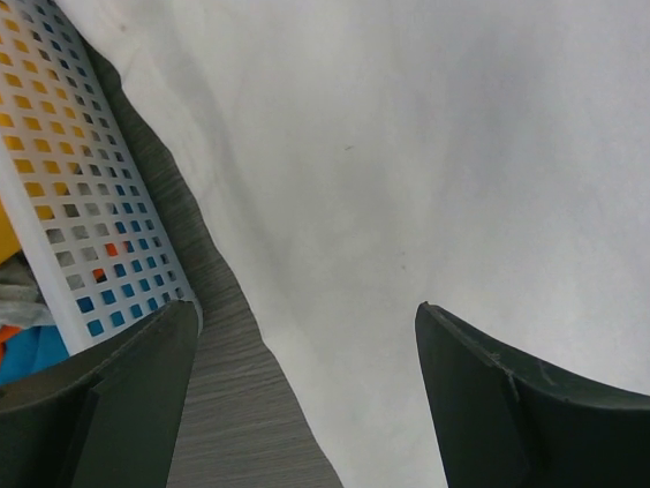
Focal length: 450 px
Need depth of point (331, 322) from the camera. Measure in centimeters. 24.2
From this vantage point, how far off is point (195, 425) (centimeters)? 30.2
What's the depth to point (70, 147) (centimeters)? 21.4
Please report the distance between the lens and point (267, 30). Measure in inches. 8.9
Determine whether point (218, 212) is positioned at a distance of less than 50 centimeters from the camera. yes
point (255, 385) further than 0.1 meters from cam yes
